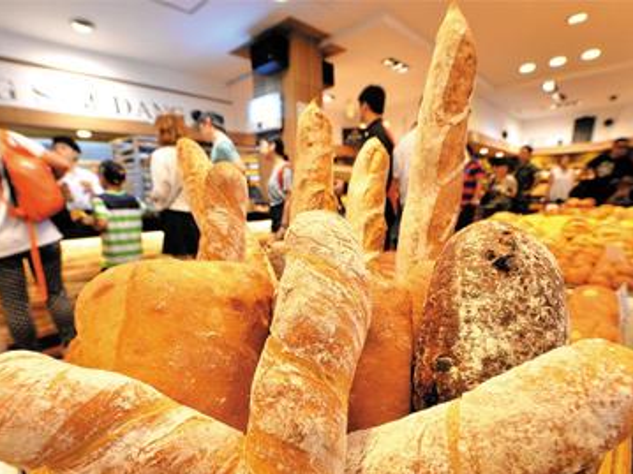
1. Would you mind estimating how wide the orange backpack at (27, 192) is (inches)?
9.8 inches
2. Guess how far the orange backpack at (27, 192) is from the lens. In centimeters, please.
196.5 centimeters
